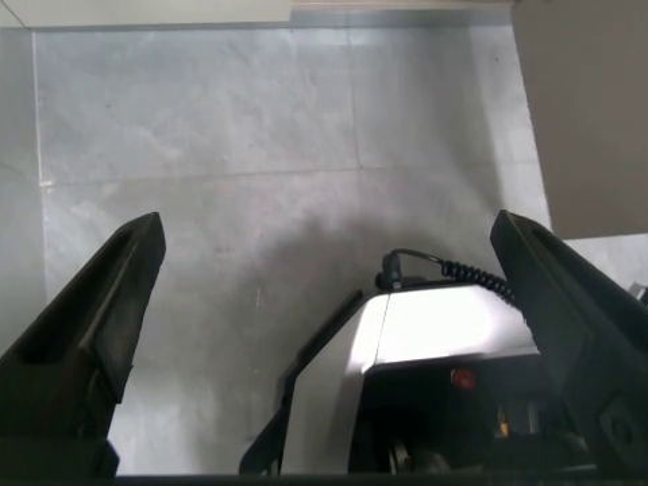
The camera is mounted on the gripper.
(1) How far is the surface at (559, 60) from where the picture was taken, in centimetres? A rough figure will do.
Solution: Approx. 68 cm
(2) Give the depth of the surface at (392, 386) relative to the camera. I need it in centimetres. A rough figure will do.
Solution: Approx. 56 cm
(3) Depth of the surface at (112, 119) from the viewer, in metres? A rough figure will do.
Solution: Approx. 0.76 m
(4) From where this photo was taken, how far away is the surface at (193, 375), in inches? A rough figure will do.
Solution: Approx. 30 in
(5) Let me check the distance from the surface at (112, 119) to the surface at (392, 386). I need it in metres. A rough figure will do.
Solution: Approx. 0.64 m
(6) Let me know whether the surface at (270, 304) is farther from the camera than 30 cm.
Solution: Yes
